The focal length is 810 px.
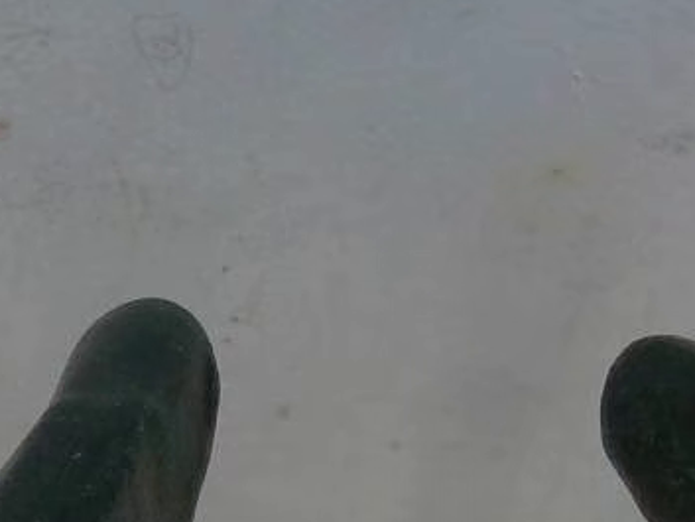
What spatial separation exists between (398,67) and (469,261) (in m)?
0.149

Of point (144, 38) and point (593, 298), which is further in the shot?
point (593, 298)

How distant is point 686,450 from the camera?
8.4cm

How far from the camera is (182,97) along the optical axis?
494mm

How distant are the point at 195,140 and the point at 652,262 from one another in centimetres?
33.3

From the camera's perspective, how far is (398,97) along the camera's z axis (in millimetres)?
506

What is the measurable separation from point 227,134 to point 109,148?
0.239ft

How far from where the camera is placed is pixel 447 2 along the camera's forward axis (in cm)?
47.9

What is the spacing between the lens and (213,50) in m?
0.481

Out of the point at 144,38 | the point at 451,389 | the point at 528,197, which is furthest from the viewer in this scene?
the point at 451,389

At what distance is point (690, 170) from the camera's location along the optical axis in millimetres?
544

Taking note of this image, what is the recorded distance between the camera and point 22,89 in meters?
0.483

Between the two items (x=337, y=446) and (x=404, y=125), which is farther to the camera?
(x=337, y=446)

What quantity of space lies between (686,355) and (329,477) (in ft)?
1.931

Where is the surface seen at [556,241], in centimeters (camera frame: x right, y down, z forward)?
(14.8, -1.4, 56.7)

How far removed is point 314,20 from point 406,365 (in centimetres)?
26.3

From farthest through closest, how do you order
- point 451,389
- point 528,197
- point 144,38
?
point 451,389
point 528,197
point 144,38

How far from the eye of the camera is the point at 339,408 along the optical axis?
622 millimetres

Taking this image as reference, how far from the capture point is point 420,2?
0.478 m

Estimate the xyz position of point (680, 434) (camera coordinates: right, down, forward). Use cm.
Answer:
(3.7, 1.9, 8.6)

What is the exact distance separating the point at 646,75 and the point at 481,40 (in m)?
0.109

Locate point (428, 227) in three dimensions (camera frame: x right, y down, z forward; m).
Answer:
(0.056, -0.022, 0.554)

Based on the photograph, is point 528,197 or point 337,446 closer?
point 528,197
